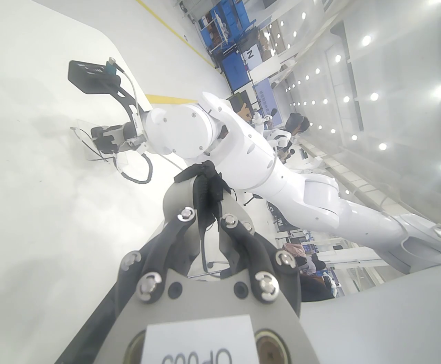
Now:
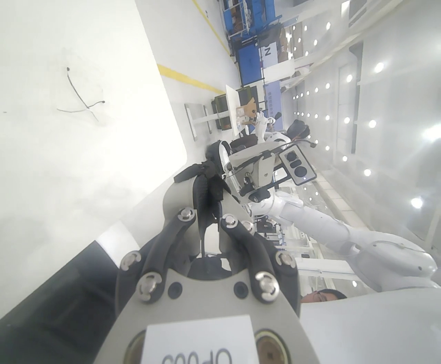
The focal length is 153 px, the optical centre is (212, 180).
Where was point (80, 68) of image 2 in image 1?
[88, 128]
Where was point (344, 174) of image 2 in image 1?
[357, 154]
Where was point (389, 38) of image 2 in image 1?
[369, 11]
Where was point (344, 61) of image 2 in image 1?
[328, 44]
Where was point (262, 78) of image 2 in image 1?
[250, 80]
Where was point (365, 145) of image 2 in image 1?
[372, 119]
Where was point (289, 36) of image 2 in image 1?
[268, 34]
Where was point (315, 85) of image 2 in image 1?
[304, 73]
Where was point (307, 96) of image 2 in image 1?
[299, 86]
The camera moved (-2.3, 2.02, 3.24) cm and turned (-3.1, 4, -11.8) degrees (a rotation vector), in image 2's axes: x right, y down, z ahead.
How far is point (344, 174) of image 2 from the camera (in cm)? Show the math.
In image 1: (357, 154)
Lens distortion: small
Corrected for the turn = (357, 154) rotated by (3.1, -4, 11.8) degrees = (342, 175)
Disparity in x = 342 - 344 = -2 px, too small to triangulate
Depth by eye ≈ 528.5 cm
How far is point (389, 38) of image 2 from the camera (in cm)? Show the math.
In image 1: (369, 11)
Lens distortion: small
Corrected for the turn = (369, 11) rotated by (3.1, -4, 11.8) degrees = (387, 40)
Disparity in x = 387 - 389 = -2 px, too small to triangulate
Depth by eye ≈ 362.1 cm
